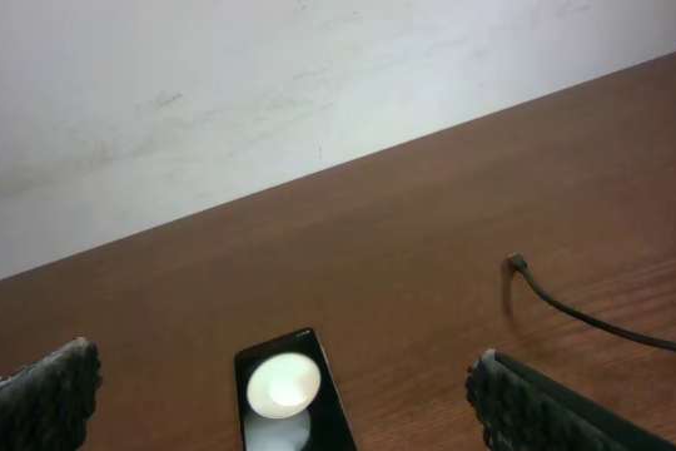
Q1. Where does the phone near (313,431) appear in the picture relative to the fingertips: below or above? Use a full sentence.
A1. In the picture, the phone near (313,431) is below the fingertips.

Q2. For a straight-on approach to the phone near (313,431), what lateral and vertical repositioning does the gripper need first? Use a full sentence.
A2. The sideways and vertical offset from the gripper's axis to the phone is 1.4 cm right and 16.6 cm down.

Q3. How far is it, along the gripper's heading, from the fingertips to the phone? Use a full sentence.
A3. Looking down the gripper's axis, the fingertips are behind the phone by 10.9 cm.

